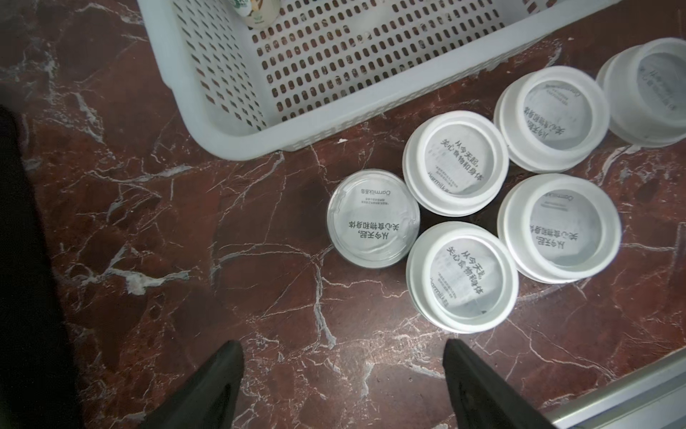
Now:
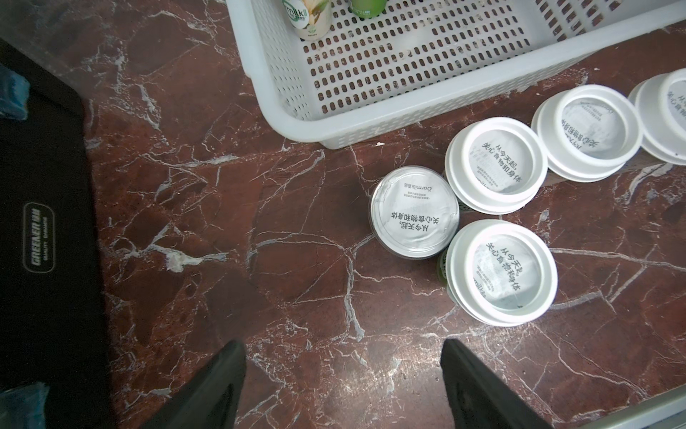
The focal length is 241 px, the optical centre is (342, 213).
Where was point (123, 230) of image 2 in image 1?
[77, 256]
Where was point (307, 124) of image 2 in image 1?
[243, 140]
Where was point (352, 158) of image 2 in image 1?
[313, 159]
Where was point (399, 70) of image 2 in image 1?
[358, 56]
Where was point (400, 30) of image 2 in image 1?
[357, 9]
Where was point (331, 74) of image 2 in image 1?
[285, 66]
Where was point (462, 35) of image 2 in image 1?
[425, 11]
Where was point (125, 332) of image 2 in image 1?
[92, 360]
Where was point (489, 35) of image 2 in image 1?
[455, 9]
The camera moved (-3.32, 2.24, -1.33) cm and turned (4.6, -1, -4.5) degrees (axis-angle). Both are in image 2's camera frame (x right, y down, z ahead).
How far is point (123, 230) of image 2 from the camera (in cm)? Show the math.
In image 1: (77, 256)
Lens distortion: small
Corrected for the turn = (77, 256) rotated by (-4.6, 1, 4.5) degrees = (79, 254)
Parallax in x = 79 - 123 = -44 px
Pixels from centre = 79 - 342 = -263 px
Depth = (focal length × move right - pixels from centre × move ahead) / parallax = (241 × (-3.32) - (-263) × (-1.33)) / (-44) = (-800.12 - 349.79) / (-44) = -1149.91 / (-44) = 26.1 cm
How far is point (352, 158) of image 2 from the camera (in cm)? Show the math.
In image 1: (313, 159)
Lens distortion: small
Corrected for the turn = (313, 159) rotated by (-4.6, 1, 4.5) degrees = (321, 177)
Parallax in x = 321 - 352 = -31 px
Pixels from centre = 321 - 342 = -21 px
Depth = (focal length × move right - pixels from centre × move ahead) / parallax = (241 × (-3.32) - (-21) × (-1.33)) / (-31) = (-800.12 - 27.93) / (-31) = -828.05 / (-31) = 26.7 cm
